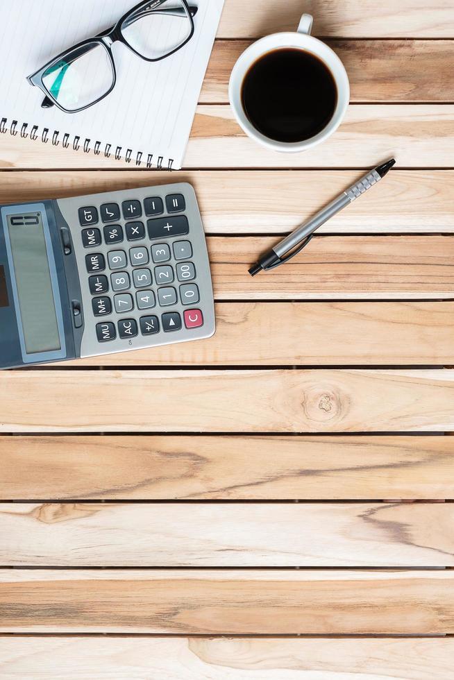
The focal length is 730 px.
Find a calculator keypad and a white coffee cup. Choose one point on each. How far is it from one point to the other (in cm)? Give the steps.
Calculator keypad: at (141, 268), depth ≈ 55.5 cm
White coffee cup: at (305, 46), depth ≈ 52.3 cm
Difference across the image ≈ 19.7 cm
Depth difference = 55.5 - 52.3 = 3.2 cm
Straight-line distance = sqrt(difference across the image^2 + depth difference^2) = sqrt(19.7^2 + 3.2^2) = 20.0 cm
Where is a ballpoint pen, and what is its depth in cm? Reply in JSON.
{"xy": [317, 222], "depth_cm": 55.3}
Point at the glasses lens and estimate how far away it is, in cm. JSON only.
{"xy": [80, 76], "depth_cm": 54.5}
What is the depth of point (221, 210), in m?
0.56
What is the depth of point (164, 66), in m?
0.55
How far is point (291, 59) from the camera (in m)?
0.53
